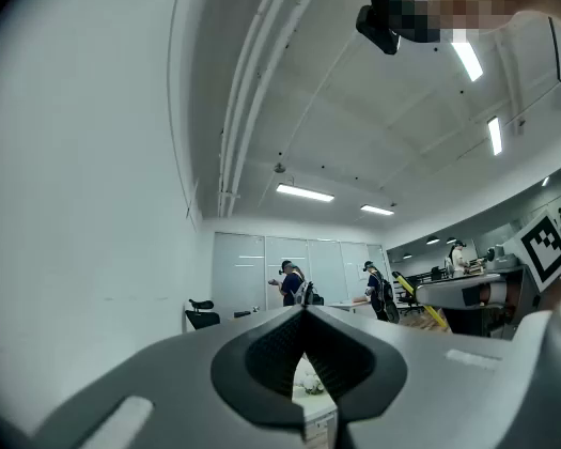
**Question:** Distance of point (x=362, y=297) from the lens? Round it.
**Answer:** 3.0 meters

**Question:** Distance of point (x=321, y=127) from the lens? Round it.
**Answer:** 2.6 meters

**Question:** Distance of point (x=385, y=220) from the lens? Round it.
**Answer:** 5.1 meters

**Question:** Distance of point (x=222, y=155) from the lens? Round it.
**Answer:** 1.9 meters

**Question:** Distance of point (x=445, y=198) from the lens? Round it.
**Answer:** 3.4 meters

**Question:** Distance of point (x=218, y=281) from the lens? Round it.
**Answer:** 2.9 meters

